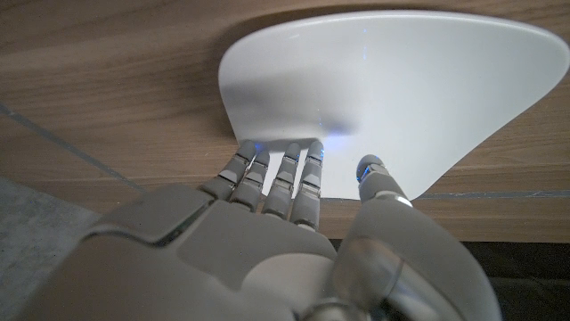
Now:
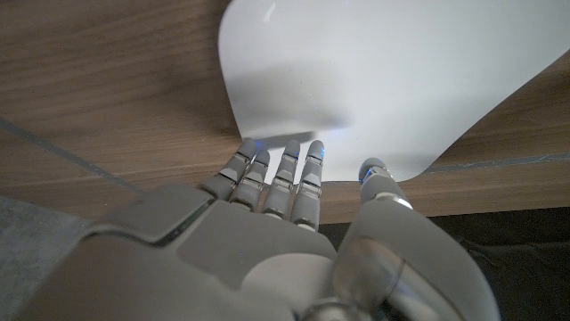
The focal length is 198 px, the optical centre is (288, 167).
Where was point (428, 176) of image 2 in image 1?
[421, 201]
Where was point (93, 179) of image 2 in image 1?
[109, 180]
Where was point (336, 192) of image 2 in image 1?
[331, 209]
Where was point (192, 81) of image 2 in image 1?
[197, 108]
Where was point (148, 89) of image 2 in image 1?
[160, 112]
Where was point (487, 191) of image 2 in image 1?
[485, 220]
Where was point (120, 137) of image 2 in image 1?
[135, 148]
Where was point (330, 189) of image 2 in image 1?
[326, 206]
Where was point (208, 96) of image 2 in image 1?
[211, 120]
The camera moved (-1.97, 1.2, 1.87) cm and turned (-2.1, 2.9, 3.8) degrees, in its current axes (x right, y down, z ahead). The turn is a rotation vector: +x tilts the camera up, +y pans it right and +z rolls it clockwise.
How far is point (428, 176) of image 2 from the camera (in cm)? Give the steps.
In image 1: (421, 201)
Lens distortion: small
Without the rotation = (421, 201) rotated by (2.1, -2.9, -3.8) degrees = (408, 184)
Shift in x = 408 - 428 = -20 px
Pixels from centre = 408 - 288 = 120 px
Depth = (focal length * move right - pixels from centre * move ahead) / shift = (198 * (-1.97) - 120 * 1.87) / (-20) = (-390.06 - 224.4) / (-20) = -614.46 / (-20) = 30.7 cm
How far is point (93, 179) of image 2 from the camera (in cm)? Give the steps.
In image 1: (109, 180)
Lens distortion: small
Without the rotation = (109, 180) rotated by (2.1, -2.9, -3.8) degrees = (92, 186)
Shift in y = 186 - 179 = 7 px, too small to triangulate
Depth by eye: about 29.1 cm
